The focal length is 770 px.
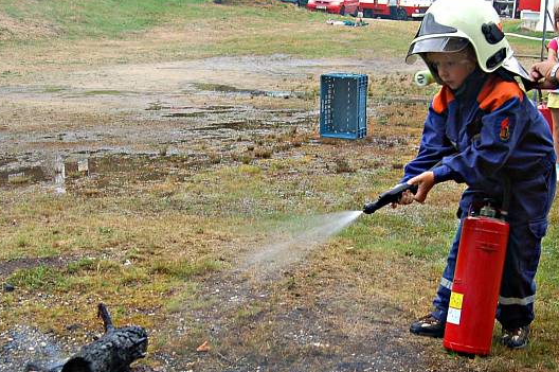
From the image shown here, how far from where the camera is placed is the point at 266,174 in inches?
338

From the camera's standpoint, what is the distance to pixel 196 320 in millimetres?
4543

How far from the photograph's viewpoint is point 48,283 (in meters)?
5.09

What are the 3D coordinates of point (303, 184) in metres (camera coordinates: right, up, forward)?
(0.25, 0.01, 8.10)

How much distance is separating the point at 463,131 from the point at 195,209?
3.58 m

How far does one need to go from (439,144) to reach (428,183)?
0.45 m

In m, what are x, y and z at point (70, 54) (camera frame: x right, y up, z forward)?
(-6.68, 4.19, 24.89)

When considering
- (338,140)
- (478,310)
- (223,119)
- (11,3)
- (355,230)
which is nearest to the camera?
(478,310)

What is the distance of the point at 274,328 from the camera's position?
441 cm

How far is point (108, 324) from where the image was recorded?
3.79 m

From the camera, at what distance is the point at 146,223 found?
6.59m

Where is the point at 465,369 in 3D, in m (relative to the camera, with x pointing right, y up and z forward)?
(0.95, -0.94, 3.94)

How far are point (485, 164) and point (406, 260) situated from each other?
80.7 inches

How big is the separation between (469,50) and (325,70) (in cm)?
1710

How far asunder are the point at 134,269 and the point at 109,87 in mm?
12667

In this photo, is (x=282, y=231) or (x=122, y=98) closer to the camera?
(x=282, y=231)

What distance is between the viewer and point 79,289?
197 inches

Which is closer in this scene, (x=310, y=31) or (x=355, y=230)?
(x=355, y=230)

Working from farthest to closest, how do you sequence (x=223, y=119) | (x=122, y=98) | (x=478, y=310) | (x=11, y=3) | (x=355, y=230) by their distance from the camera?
1. (x=11, y=3)
2. (x=122, y=98)
3. (x=223, y=119)
4. (x=355, y=230)
5. (x=478, y=310)

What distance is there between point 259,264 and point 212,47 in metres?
22.8

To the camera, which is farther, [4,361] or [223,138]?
[223,138]

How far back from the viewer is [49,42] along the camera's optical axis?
27860mm

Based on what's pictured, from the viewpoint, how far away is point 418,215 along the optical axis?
272 inches
